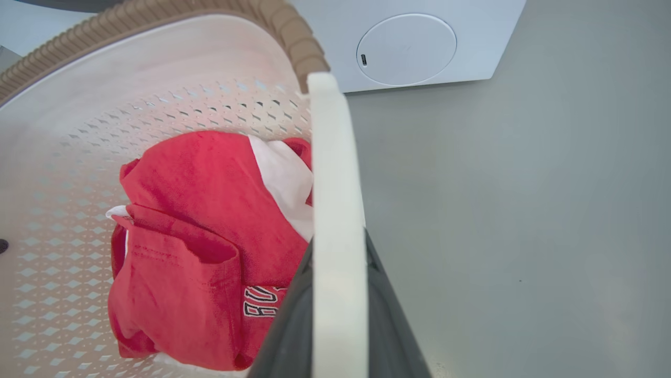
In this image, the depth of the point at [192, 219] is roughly 20 cm.
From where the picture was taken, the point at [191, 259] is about 18 cm away.
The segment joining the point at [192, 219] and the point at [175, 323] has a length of 8 cm.
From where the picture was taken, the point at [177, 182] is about 19 cm away.
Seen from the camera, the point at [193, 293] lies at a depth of 18 cm.
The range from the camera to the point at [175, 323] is 18 cm.
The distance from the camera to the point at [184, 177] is 19 cm.
